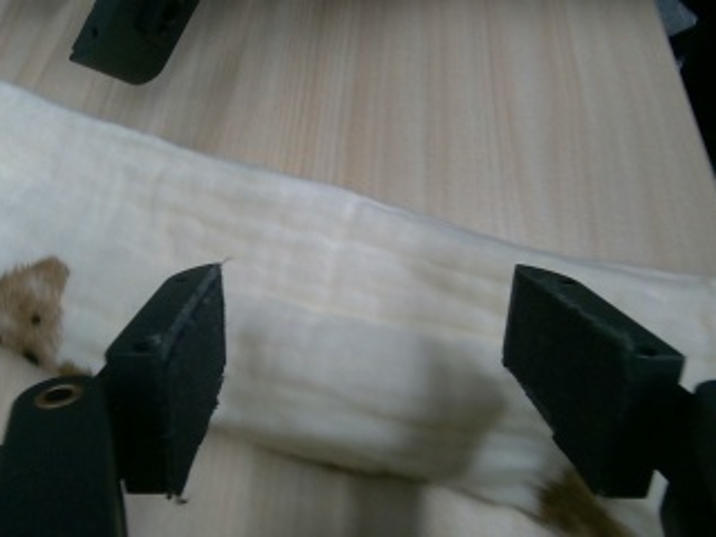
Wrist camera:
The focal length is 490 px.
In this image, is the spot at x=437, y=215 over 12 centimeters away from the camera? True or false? true
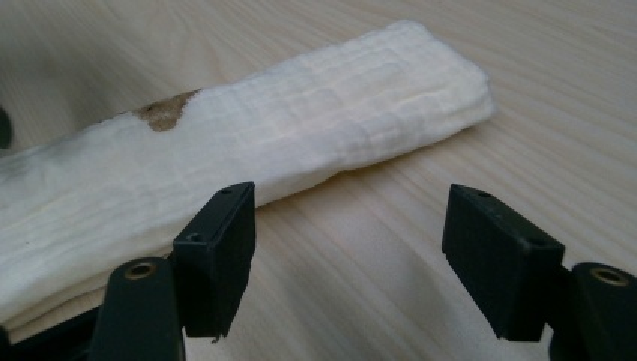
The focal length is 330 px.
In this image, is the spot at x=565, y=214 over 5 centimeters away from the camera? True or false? true
